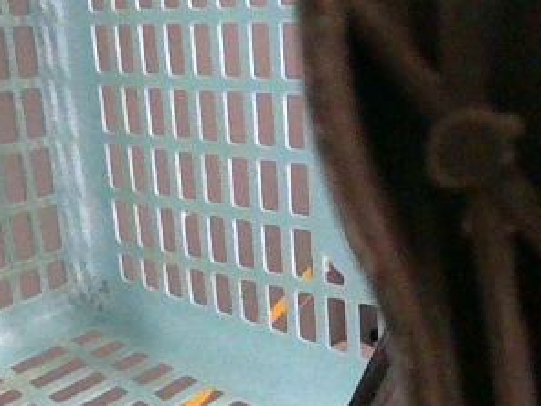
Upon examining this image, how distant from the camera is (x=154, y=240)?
33.9 centimetres

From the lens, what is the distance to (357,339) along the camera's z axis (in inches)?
10.96

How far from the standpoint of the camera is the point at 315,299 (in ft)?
0.939

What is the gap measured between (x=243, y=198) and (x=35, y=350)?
12.8 centimetres

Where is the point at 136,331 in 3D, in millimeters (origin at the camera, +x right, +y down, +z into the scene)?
(-62, 60, 353)

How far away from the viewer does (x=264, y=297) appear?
0.996ft

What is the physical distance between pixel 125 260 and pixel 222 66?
0.115 m

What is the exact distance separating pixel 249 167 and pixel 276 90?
33 millimetres

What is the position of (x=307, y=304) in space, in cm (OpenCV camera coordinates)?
(1.5, 4.0, 28.9)

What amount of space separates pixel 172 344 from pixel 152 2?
0.150 metres

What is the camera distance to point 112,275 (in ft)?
1.187

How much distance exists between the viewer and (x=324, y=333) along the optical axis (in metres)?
0.287

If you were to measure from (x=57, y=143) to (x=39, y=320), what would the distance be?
0.274 ft

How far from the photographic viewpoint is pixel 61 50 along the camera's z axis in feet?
1.090

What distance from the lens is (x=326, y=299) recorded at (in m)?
0.283

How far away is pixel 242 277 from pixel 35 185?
0.109 meters

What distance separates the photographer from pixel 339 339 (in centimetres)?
29.0

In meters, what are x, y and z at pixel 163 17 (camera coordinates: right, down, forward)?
(-0.042, -0.075, 0.300)
